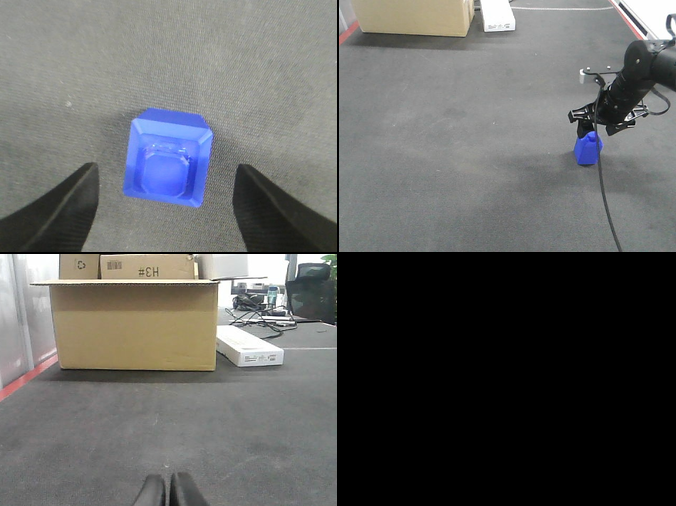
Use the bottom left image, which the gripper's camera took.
**Lateral offset, tool tip to the conveyor at [292, 453] (inches)? Round it. Positive means left.**
-7

**What is the projected distance from the fingertips to the conveyor at [292, 453] along the approach direction (inches)? Round it.**
14

